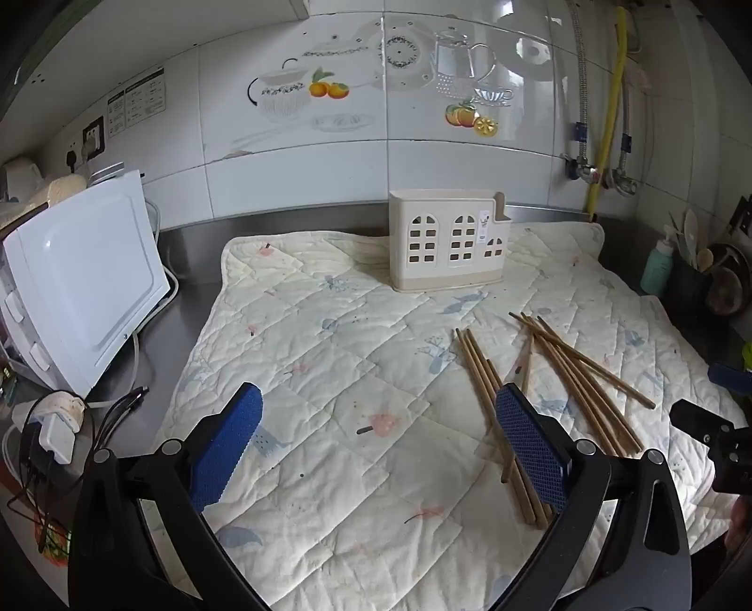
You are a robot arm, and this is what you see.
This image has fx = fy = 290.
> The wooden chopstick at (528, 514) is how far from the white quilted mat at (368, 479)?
approx. 5.2 in
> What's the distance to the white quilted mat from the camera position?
approx. 7.8 in
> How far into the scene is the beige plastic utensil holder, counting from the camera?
approx. 15.7 in
